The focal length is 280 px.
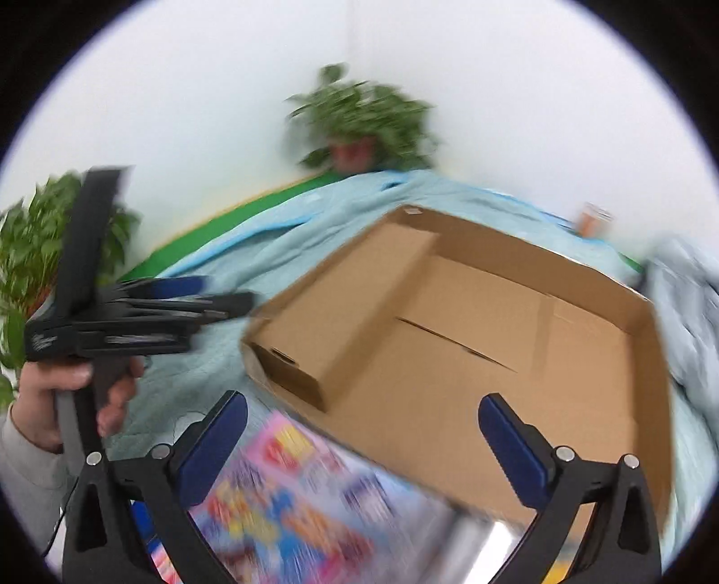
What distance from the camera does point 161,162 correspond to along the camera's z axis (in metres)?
0.44

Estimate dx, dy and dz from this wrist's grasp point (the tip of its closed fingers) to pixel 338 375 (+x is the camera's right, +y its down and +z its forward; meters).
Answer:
(-0.020, 0.023, 0.101)

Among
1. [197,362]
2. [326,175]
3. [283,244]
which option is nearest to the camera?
[197,362]

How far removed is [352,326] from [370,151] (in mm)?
667

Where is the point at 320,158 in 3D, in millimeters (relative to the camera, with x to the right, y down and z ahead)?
(-131, -472, 787)

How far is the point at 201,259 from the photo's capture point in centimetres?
39.3

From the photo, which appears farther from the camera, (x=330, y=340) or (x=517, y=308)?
(x=517, y=308)

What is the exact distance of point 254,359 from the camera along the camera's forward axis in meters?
0.23

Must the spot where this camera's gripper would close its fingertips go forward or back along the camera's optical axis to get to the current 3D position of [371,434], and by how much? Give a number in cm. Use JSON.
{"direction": "forward", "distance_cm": 9.4}

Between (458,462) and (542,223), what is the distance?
24.25 inches

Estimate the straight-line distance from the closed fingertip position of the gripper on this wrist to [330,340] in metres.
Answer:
0.10

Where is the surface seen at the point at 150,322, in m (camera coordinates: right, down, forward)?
(-0.117, 0.009, 0.120)

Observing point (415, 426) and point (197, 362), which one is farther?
point (197, 362)

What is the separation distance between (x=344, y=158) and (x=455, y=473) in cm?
79.2

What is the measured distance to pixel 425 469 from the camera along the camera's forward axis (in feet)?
0.65

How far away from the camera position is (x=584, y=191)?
0.51m

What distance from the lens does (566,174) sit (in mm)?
525

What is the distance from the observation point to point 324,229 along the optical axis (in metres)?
0.48

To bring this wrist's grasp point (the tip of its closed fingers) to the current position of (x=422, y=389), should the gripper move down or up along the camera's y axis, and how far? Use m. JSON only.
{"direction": "down", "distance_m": 0.044}

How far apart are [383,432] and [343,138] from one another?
712mm

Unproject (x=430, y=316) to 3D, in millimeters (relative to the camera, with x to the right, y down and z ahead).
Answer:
(83, 13, 325)

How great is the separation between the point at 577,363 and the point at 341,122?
72.6 centimetres

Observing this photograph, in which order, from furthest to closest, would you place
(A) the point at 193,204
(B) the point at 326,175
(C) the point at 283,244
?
1. (B) the point at 326,175
2. (A) the point at 193,204
3. (C) the point at 283,244

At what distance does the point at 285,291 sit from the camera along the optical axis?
27.2 cm

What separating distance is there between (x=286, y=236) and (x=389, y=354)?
0.28 meters

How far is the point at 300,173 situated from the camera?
0.78 meters
